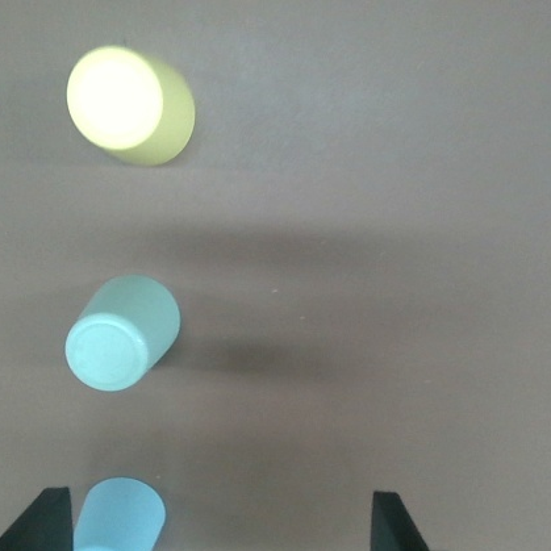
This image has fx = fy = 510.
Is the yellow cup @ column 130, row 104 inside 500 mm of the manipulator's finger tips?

yes

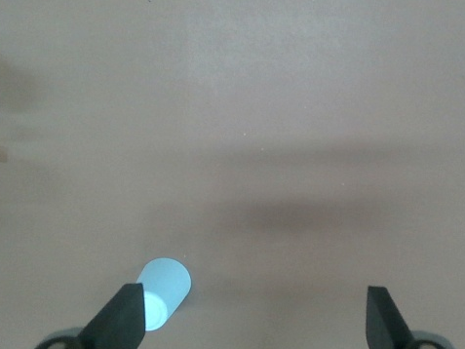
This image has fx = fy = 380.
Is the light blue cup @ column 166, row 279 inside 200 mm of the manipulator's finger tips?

no

